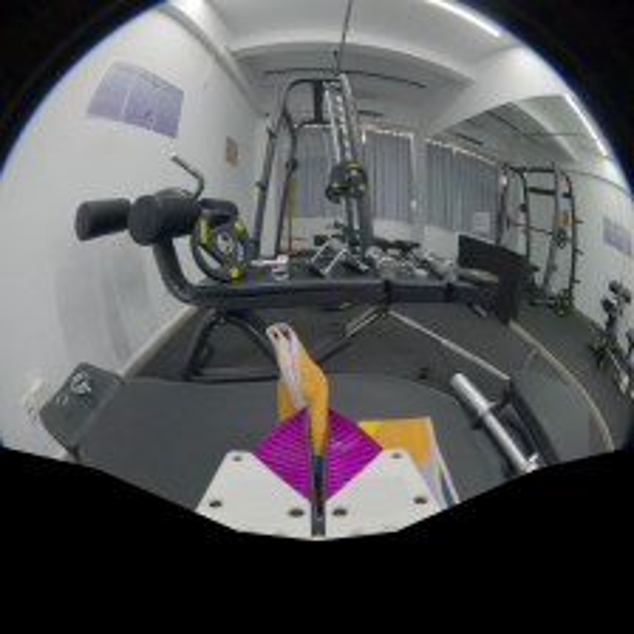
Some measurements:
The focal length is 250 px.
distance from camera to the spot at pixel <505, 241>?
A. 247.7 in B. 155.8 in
B
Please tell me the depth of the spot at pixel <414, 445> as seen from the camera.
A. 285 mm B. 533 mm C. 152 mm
A
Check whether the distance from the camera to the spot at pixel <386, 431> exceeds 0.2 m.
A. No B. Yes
B
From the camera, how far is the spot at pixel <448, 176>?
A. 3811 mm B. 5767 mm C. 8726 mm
A
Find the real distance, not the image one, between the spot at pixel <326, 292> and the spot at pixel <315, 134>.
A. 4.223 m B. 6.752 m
A
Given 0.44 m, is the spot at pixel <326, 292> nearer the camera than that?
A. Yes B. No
B
